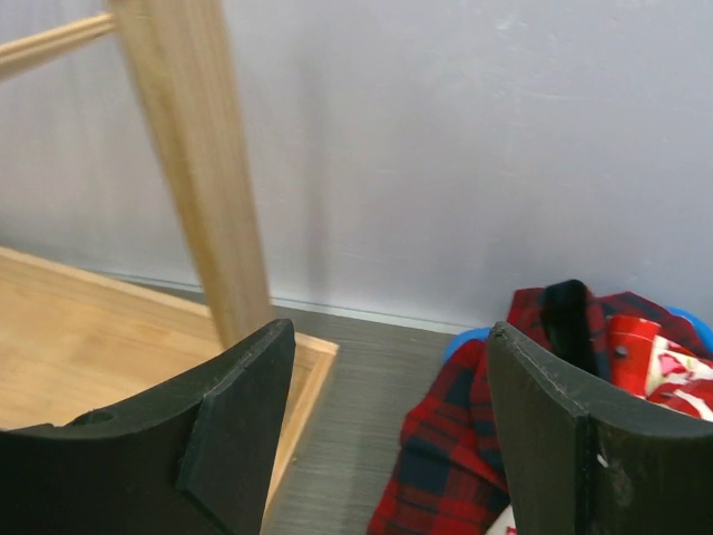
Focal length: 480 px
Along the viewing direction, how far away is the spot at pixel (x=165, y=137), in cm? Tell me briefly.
Looking through the camera, the spot at pixel (x=165, y=137) is about 20.0 centimetres away.
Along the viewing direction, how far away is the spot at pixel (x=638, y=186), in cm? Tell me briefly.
Looking through the camera, the spot at pixel (x=638, y=186) is about 47.4 centimetres away.
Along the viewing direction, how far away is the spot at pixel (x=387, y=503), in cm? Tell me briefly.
Looking through the camera, the spot at pixel (x=387, y=503) is about 39.4 centimetres away.
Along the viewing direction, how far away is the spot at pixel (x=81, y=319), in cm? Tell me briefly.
Looking through the camera, the spot at pixel (x=81, y=319) is about 61.5 centimetres away.
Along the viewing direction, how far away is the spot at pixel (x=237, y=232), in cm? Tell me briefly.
Looking through the camera, the spot at pixel (x=237, y=232) is about 26.7 centimetres away.
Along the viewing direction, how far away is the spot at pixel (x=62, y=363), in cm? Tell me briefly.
Looking through the camera, the spot at pixel (x=62, y=363) is about 57.1 centimetres away.
